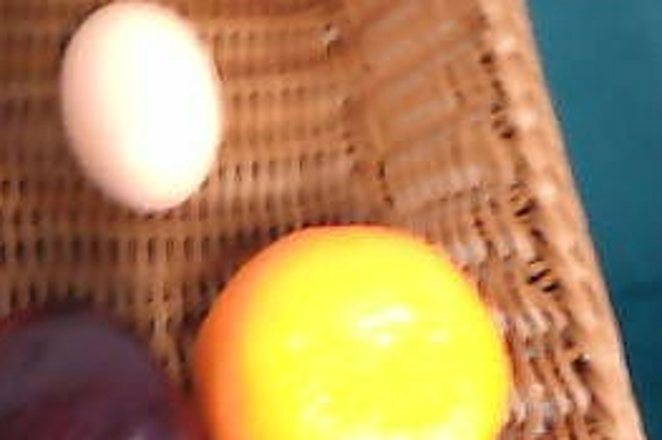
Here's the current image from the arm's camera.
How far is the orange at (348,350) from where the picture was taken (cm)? 26.4 cm or so.
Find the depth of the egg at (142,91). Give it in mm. About 296 mm.
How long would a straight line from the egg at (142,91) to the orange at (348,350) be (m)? About 0.088 m apart.
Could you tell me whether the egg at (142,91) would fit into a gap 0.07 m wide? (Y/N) Y
